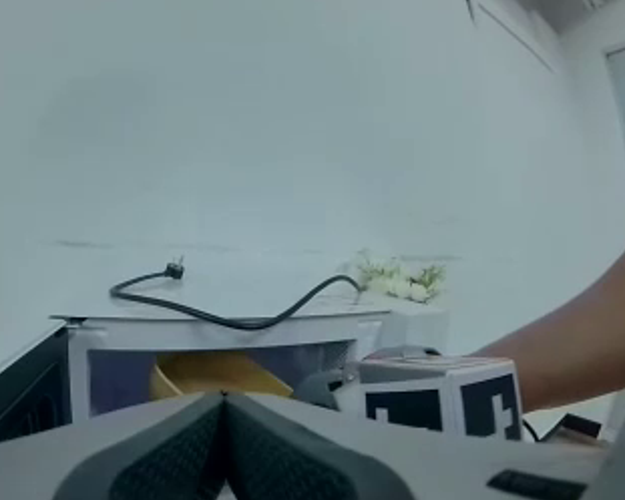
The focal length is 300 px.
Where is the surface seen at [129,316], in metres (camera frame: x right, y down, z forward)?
(-0.153, 0.060, 0.225)

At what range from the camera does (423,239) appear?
2.982 ft

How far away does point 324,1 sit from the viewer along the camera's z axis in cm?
75.0

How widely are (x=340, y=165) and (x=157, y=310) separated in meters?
0.61

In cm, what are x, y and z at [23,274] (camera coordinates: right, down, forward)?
(-53.6, 5.5, 40.6)

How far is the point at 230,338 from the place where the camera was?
276 mm

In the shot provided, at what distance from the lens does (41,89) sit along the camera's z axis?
40.5 cm

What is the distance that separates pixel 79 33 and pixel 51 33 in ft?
0.22

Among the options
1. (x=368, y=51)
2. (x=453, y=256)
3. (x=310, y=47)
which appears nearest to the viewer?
(x=310, y=47)

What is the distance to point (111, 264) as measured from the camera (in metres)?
0.49

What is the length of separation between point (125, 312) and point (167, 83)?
53.6cm

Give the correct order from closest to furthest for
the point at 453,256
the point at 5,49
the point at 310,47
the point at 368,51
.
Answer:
the point at 5,49, the point at 310,47, the point at 368,51, the point at 453,256

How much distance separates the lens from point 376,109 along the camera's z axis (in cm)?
82.4

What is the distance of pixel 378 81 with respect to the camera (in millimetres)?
834

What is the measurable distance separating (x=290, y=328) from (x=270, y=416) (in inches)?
8.89

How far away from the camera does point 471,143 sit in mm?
1053

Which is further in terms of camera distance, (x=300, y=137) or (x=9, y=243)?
(x=300, y=137)

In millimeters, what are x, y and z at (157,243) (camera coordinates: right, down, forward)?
(-300, -10, 540)

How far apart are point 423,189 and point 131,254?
2.644 feet

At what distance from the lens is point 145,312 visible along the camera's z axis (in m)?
0.24

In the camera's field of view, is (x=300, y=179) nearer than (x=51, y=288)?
No

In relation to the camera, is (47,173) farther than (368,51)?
No

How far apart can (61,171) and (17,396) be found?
1.686 feet
